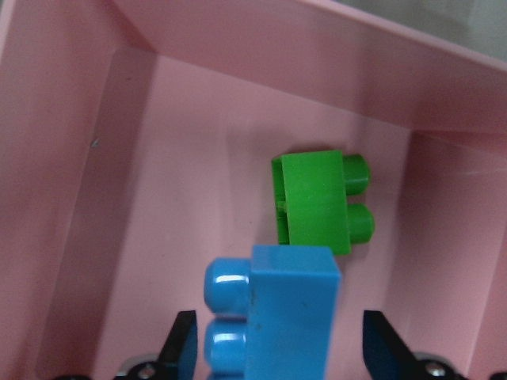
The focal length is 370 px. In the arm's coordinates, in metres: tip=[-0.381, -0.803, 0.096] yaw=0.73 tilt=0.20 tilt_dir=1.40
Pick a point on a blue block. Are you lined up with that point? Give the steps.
Blue block: pixel (272, 301)
Going straight down, the gripper lands at: (284, 323)
Gap right in the image ≈ -0.008 m
Gap up in the image ≈ 0.014 m
Image right, in the arm's axes = (cos(yaw), sin(yaw)) = (cos(0.73), sin(0.73)) = (0.745, 0.667)
Image up, in the arm's axes = (-sin(yaw), cos(yaw)) = (-0.667, 0.745)
Move = gap right · image right + gap up · image up = -0.008 · (0.745, 0.667) + 0.014 · (-0.667, 0.745) = (-0.015, 0.005) m
Goal = tip + move = (-0.381, -0.803) + (-0.015, 0.005) = (-0.396, -0.798) m
Length of the move = √((-0.015)² + 0.005²) = 0.016 m
Lined up (within 0.02 m)? 0.016 < 0.02, so yes
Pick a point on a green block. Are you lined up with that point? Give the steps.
Green block: pixel (314, 182)
Going straight down, the gripper lands at: (284, 323)
Gap right in the image ≈ 0.033 m
Gap up in the image ≈ 0.063 m
Image right, in the arm's axes = (cos(yaw), sin(yaw)) = (cos(0.73), sin(0.73)) = (0.745, 0.667)
Image up, in the arm's axes = (-sin(yaw), cos(yaw)) = (-0.667, 0.745)
Move = gap right · image right + gap up · image up = 0.033 · (0.745, 0.667) + 0.063 · (-0.667, 0.745) = (-0.017, 0.069) m
Goal = tip + move = (-0.381, -0.803) + (-0.017, 0.069) = (-0.398, -0.734) m
Length of the move = √((-0.017)² + 0.069²) = 0.071 m
Lined up (within 0.02 m)? 0.071 ≥ 0.02, so no
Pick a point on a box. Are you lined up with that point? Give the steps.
Box: pixel (148, 112)
Going straight down, the gripper lands at: (284, 323)
Gap right in the image ≈ -0.068 m
Gap up in the image ≈ 0.112 m
Image right, in the arm's axes = (cos(yaw), sin(yaw)) = (cos(0.73), sin(0.73)) = (0.745, 0.667)
Image up, in the arm's axes = (-sin(yaw), cos(yaw)) = (-0.667, 0.745)
Move = gap right · image right + gap up · image up = -0.068 · (0.745, 0.667) + 0.112 · (-0.667, 0.745) = (-0.125, 0.038) m
Goal = tip + move = (-0.381, -0.803) + (-0.125, 0.038) = (-0.506, -0.765) m
Length of the move = √((-0.125)² + 0.038²) = 0.131 m
Lined up (within 0.02 m)? 0.131 ≥ 0.02, so no
